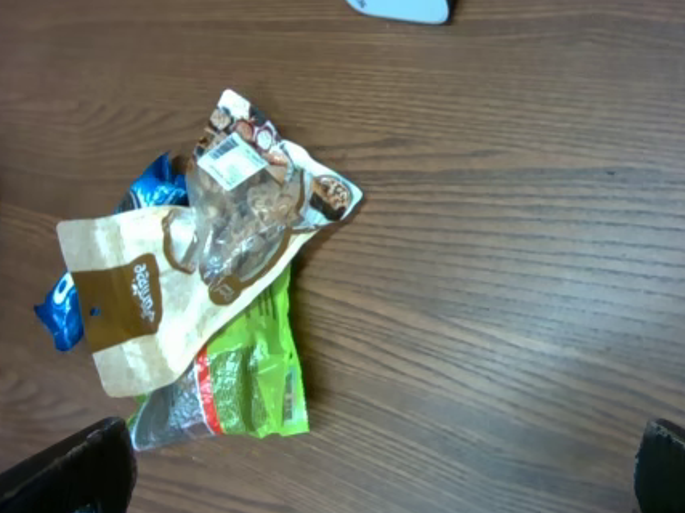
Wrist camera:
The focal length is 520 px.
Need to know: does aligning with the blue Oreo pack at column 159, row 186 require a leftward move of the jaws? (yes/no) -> Yes.
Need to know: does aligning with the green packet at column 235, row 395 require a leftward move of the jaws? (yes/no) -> Yes.
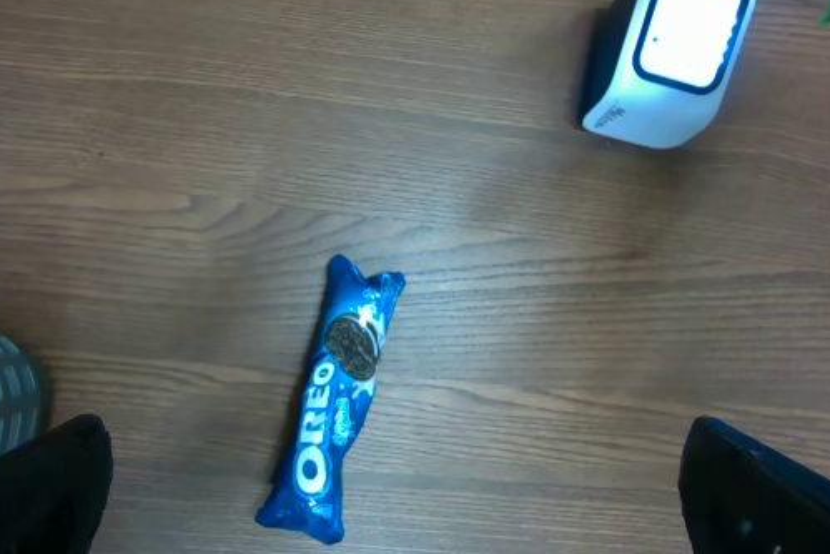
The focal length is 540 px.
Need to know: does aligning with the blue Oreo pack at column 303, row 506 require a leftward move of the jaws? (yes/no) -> Yes.
